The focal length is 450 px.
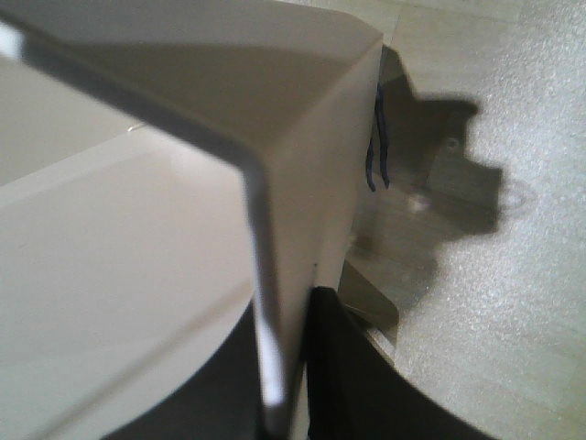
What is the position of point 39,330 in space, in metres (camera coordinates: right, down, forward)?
(-0.131, 0.065, 0.234)

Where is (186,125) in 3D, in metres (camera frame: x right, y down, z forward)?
(-0.016, -0.012, 0.069)

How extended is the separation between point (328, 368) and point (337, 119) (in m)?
0.073

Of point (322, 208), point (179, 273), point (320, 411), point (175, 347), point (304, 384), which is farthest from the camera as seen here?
point (179, 273)

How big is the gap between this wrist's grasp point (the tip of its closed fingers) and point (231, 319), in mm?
162

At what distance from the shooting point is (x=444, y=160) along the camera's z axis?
66.1cm

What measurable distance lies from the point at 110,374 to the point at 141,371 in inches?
0.57

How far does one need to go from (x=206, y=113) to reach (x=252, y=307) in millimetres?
49

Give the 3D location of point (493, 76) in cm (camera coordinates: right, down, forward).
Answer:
(26.4, -17.0, 60.8)

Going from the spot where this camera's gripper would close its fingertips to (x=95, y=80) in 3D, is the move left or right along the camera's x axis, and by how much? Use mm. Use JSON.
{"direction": "left", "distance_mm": 29}

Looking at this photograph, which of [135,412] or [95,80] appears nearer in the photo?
[95,80]

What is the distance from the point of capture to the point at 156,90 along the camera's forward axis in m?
0.072

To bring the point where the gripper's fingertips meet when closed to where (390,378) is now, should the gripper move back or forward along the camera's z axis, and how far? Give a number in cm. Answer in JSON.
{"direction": "back", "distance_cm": 4.4}

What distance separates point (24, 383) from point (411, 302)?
1.973ft

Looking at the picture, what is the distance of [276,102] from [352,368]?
51 millimetres

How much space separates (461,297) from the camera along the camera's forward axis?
26.61 inches

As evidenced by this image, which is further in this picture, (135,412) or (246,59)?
(135,412)

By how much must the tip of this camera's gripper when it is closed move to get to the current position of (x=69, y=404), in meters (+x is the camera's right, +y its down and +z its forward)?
(-0.100, 0.059, 0.082)

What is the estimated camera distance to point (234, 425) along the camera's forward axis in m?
0.061

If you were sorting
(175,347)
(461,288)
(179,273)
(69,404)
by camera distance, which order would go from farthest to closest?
(461,288)
(179,273)
(175,347)
(69,404)

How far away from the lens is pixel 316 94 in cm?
10.3

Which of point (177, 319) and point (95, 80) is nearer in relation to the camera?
point (95, 80)

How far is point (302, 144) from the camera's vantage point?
0.292 ft

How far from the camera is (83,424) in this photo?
19.9 cm

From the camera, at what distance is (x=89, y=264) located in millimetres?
289

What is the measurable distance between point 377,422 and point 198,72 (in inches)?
2.61

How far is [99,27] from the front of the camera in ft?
0.272
